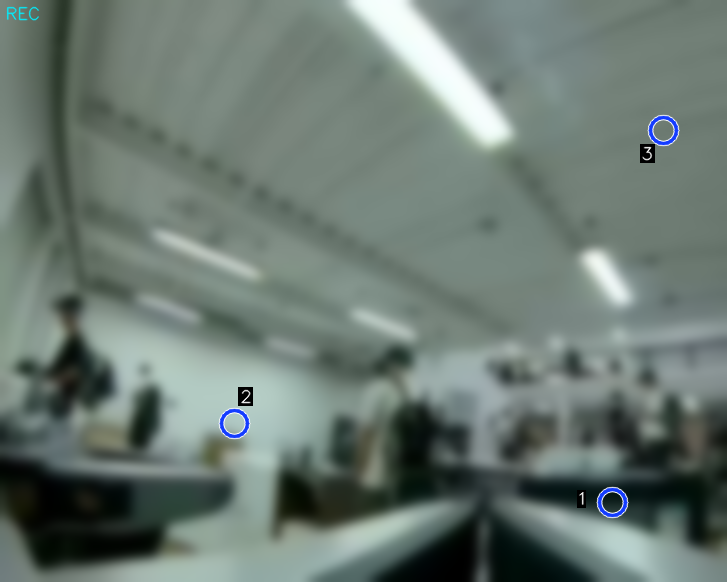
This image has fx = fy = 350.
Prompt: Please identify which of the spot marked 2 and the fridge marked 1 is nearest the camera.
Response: The fridge marked 1 is closer to the camera.

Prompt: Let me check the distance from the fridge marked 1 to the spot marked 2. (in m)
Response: My estimate is 6.4 m.

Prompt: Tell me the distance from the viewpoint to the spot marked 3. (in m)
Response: Somewhere near 1.5 m.

